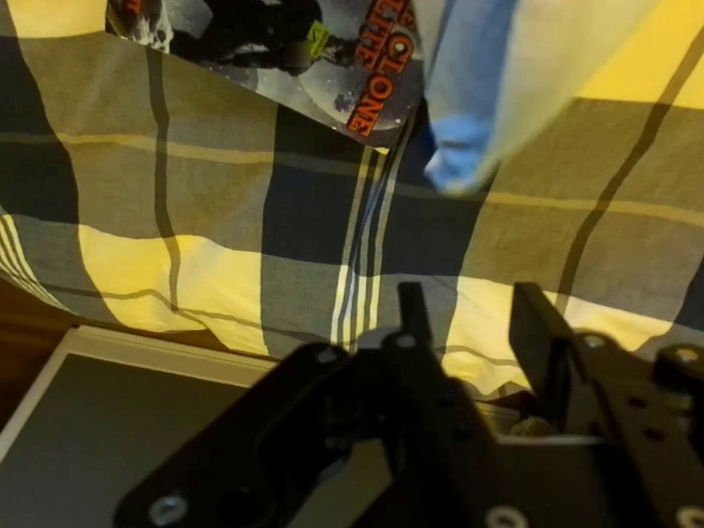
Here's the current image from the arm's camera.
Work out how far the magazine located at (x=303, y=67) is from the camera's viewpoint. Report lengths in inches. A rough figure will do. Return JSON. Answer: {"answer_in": 12}
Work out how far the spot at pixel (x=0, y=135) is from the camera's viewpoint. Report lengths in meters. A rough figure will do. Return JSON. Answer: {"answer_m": 0.39}
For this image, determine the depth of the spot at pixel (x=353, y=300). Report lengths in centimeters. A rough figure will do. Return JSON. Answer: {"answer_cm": 43}
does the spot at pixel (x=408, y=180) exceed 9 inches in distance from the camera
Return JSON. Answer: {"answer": true}
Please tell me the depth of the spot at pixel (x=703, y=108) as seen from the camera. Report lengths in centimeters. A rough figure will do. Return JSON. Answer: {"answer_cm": 30}
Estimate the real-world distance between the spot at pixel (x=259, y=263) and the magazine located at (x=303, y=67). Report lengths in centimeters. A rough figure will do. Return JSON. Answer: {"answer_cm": 17}
